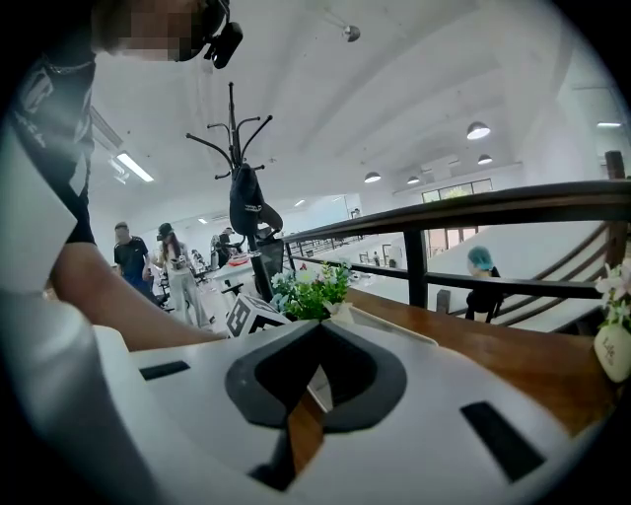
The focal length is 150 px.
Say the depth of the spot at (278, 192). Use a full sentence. The spot at (278, 192) appears at a camera distance of 3.96 m.
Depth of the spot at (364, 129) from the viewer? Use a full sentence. The spot at (364, 129) appears at a camera distance of 3.20 m.
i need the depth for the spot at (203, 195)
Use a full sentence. The camera is separated from the spot at (203, 195) by 3.20 m.
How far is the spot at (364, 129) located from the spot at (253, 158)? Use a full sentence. As the crow flies, the spot at (364, 129) to the spot at (253, 158) is 2.96 m.
